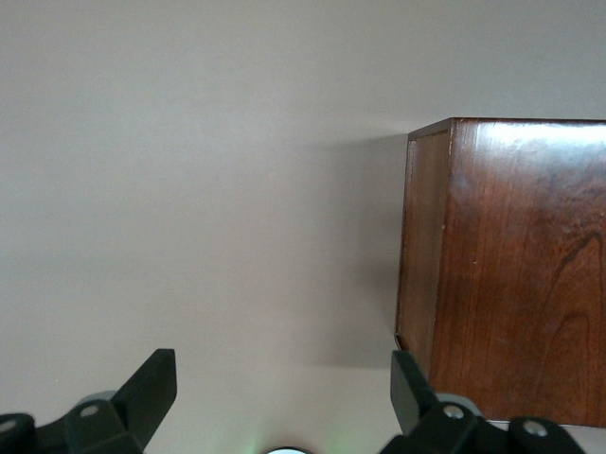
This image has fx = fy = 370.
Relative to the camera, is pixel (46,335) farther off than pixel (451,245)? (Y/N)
Y

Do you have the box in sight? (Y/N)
Y

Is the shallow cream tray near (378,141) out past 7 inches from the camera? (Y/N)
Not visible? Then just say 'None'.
None

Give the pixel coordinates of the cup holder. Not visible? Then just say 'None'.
None

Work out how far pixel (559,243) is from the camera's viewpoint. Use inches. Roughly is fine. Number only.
15

